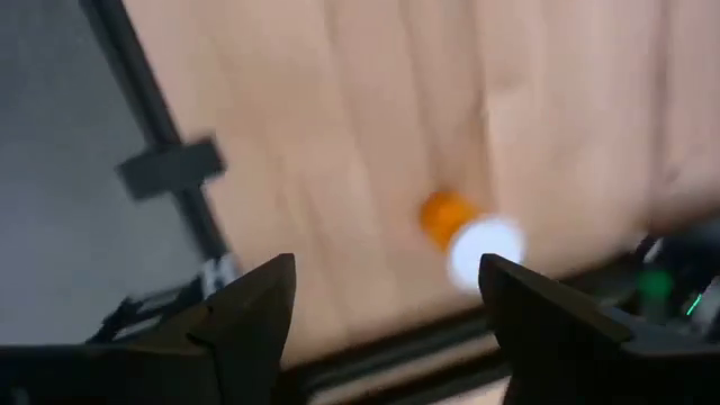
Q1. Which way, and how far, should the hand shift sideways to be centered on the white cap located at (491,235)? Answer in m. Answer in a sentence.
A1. The lateral offset of the white cap located at (491,235) from the gripper fingertips is 0.065 metres to the right.

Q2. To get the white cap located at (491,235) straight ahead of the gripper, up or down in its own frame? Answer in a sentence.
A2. In the end effector's frame, the vertical direction toward the white cap located at (491,235) is down.

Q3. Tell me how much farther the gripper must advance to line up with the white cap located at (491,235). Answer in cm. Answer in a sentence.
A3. The fingertips would come level with the white cap located at (491,235) after a forward move of 9.1 centimetres.

